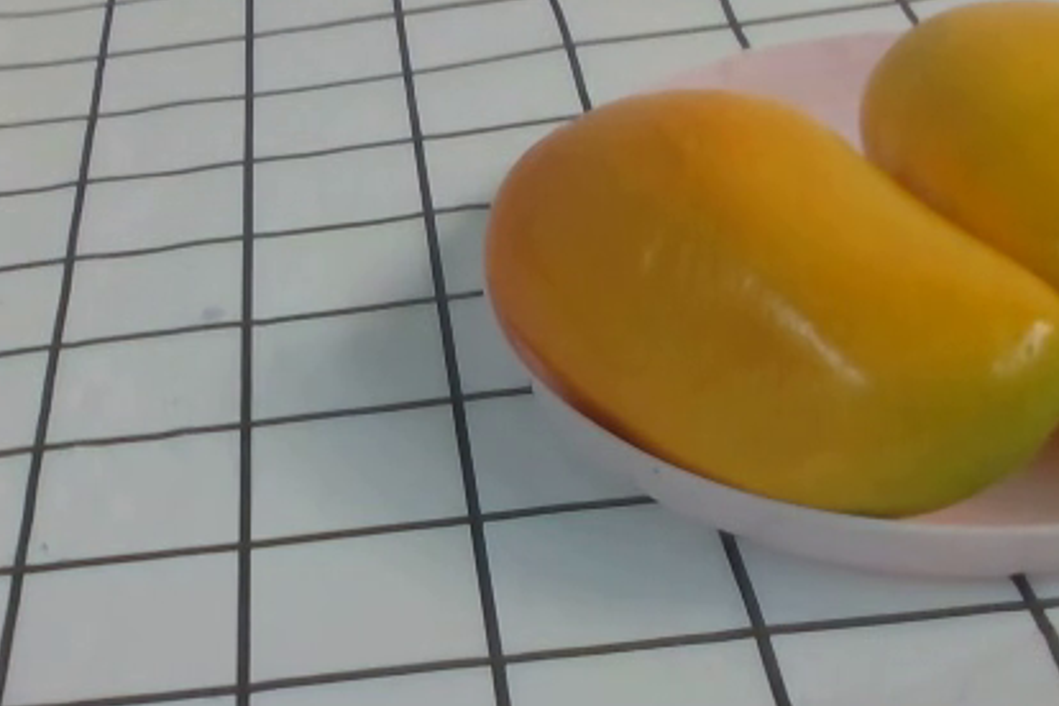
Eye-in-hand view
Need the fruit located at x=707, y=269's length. 11.6 centimeters
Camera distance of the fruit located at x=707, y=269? 28.3 centimeters
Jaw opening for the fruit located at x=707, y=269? 6.6 centimeters
